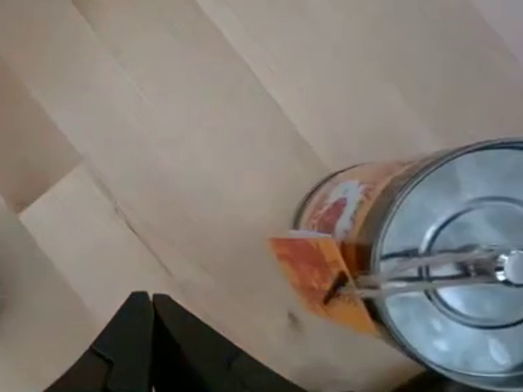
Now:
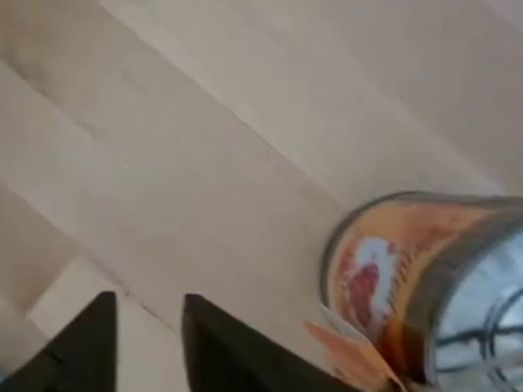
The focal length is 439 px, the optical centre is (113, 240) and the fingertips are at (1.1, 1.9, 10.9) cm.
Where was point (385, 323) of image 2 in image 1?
[344, 238]
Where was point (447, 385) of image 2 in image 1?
[386, 270]
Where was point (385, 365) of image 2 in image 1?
[338, 264]
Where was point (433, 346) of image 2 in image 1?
[378, 251]
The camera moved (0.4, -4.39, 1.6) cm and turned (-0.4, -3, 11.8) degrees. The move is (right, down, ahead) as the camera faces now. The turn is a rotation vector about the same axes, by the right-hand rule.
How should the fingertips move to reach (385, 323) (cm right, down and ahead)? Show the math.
In image 1: (344, 238)
Lens distortion: small
Without the rotation = (344, 238) rotated by (0.4, 3, -11.8) degrees = (368, 184)
Shift in y = 184 - 323 = -139 px
Pixels from centre = 184 - 240 = -56 px
Depth = (focal length * move down - pixels from centre * move ahead) / shift = (439 * (-4.39) - (-56) * 1.6) / (-139) = (-1927.21 - (-89.6)) / (-139) = -1837.61 / (-139) = 13.2 cm
Right of the camera = (x - centre x) * depth / focal length = (385 - 113) * 13.2 / 439 = 8.2 cm
Down from the camera = (y - centre y) * depth / focal length = (323 - 240) * 13.2 / 439 = 2.5 cm
Offset = (right, down, depth) - fingertips = (8.2, 2.5, 13.2) - (1.1, 1.9, 10.9) = (7.1, 0.6, 2.3) cm
Between the fingers? no
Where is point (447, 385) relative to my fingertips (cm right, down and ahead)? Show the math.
In image 1: (386, 270)
Lens distortion: small
Without the rotation = (386, 270) rotated by (0.4, 3, -11.8) degrees = (419, 207)
Shift in y = 207 - 385 = -178 px
Pixels from centre = 207 - 240 = -33 px
Depth = (focal length * move down - pixels from centre * move ahead) / shift = (439 * (-4.39) - (-33) * 1.6) / (-178) = (-1927.21 - (-52.8)) / (-178) = -1874.41 / (-178) = 10.5 cm
Right of the camera: about 8.1 cm
Down from the camera: about 3.6 cm
Offset = (right, down, depth) - fingertips = (8.1, 3.6, 10.5) - (1.1, 1.9, 10.9) = (7.0, 1.7, -0.4) cm
Between the fingers? no
